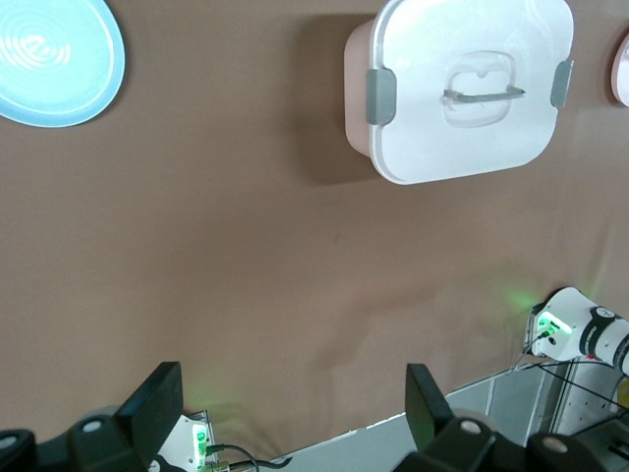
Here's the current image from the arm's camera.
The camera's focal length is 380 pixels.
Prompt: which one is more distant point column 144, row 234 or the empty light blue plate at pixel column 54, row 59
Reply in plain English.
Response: Between point column 144, row 234 and the empty light blue plate at pixel column 54, row 59, the more distant from the lens is point column 144, row 234.

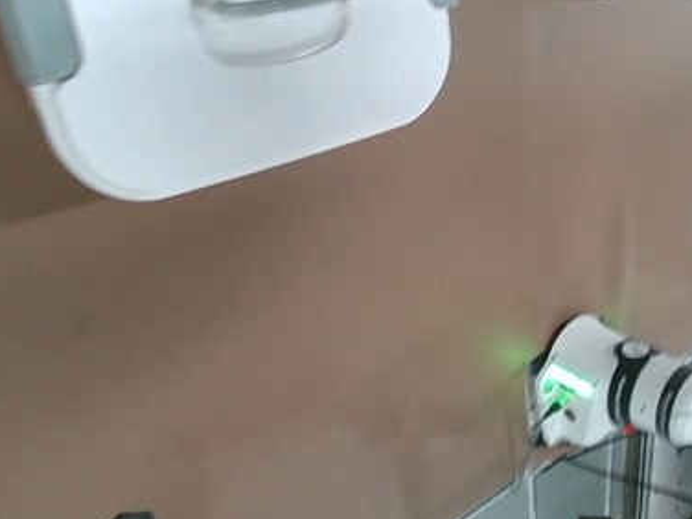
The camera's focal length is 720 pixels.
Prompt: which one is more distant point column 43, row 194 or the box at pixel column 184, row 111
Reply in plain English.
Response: Between point column 43, row 194 and the box at pixel column 184, row 111, the more distant from the lens is point column 43, row 194.

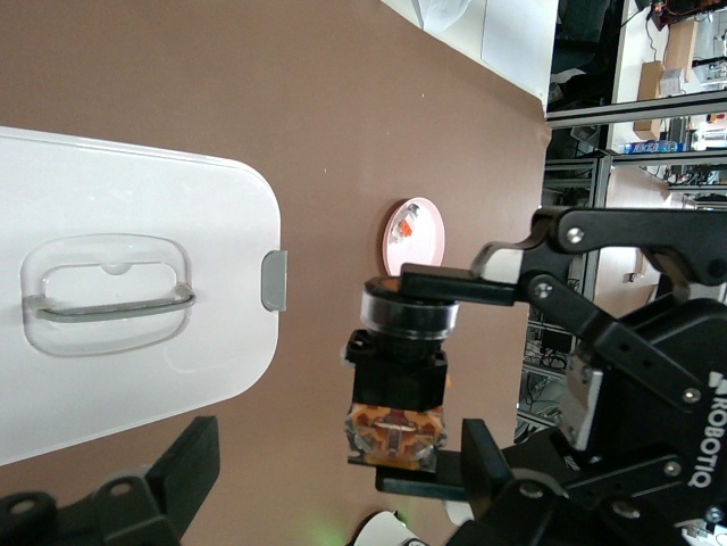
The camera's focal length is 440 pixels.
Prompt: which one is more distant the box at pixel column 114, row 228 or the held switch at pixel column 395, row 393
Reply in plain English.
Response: Between the box at pixel column 114, row 228 and the held switch at pixel column 395, row 393, the more distant from the lens is the box.

